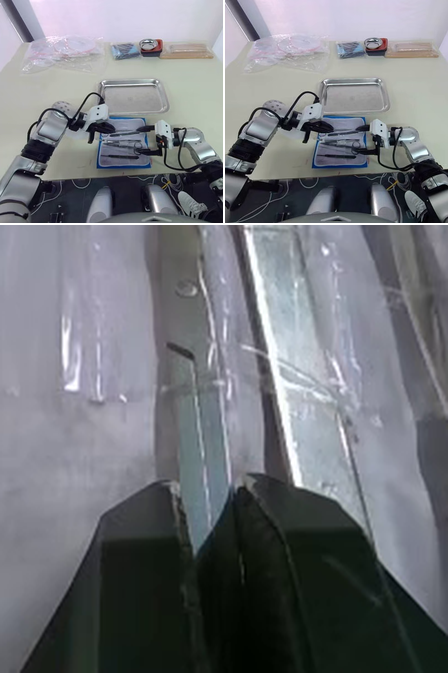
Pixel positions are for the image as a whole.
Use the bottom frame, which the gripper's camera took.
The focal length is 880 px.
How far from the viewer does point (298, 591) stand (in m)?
0.072

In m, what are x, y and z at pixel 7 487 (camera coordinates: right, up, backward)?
(-0.029, -0.005, -0.115)

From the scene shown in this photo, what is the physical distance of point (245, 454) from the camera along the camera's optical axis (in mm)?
115

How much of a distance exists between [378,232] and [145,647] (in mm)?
90

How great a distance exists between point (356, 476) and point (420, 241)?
4.2cm

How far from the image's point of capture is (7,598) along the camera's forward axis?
10.8cm

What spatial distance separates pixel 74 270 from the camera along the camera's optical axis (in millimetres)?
128

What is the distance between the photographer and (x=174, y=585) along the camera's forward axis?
7.2cm

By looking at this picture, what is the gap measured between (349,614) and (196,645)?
1.2cm

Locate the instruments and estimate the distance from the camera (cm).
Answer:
(196,363), 12.1 cm

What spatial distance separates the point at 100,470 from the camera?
0.116 meters

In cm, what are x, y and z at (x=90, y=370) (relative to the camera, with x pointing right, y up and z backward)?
(-1.9, 1.1, -12.2)

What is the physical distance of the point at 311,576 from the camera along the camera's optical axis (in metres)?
0.073

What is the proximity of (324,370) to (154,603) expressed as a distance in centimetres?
6.2

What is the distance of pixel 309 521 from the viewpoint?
80mm
